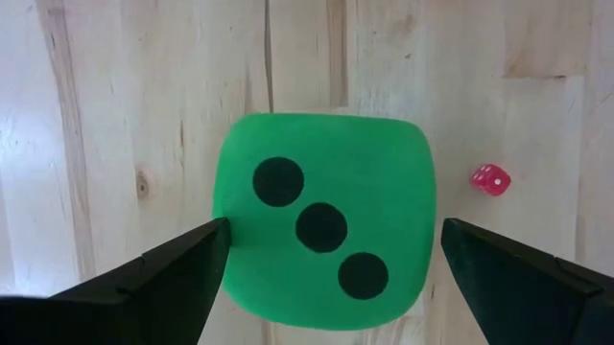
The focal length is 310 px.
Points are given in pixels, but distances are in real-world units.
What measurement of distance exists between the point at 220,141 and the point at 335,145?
0.099 metres

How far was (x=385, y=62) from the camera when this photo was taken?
175 mm

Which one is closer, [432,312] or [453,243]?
[453,243]

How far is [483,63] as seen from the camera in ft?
0.566

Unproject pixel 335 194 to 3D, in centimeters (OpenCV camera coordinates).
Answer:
(0.9, 0.6, 10.8)

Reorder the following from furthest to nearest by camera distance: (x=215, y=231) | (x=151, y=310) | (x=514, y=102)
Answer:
(x=514, y=102) > (x=215, y=231) > (x=151, y=310)

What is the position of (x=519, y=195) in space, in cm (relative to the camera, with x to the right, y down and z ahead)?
(12.2, 1.1, 17.9)

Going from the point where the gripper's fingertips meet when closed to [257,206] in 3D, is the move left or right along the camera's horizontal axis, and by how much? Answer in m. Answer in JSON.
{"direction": "left", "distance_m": 0.028}

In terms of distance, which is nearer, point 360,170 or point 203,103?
point 360,170

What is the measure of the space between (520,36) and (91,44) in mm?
246

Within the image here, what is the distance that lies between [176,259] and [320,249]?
5.1 cm

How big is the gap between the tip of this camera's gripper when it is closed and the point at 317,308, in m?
0.030

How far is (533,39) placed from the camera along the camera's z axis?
6.69 inches

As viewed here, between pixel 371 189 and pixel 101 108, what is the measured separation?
0.568ft

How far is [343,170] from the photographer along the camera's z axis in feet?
0.352

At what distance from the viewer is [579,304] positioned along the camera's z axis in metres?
0.059

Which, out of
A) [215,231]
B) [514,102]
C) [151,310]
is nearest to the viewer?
[151,310]

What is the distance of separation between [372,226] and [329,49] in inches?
4.44

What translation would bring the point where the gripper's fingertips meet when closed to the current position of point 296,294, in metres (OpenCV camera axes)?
(-0.015, 0.023, 0.001)

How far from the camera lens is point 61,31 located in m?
0.182

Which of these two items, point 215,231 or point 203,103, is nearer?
point 215,231

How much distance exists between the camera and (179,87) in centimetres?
18.2

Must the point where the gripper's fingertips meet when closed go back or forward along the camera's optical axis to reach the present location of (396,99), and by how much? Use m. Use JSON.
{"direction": "forward", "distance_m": 0.067}

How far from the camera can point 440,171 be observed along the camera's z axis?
0.591 ft

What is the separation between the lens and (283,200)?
0.108m

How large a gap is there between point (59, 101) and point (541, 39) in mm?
282

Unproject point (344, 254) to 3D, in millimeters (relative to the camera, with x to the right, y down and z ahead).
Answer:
(12, 28, 109)
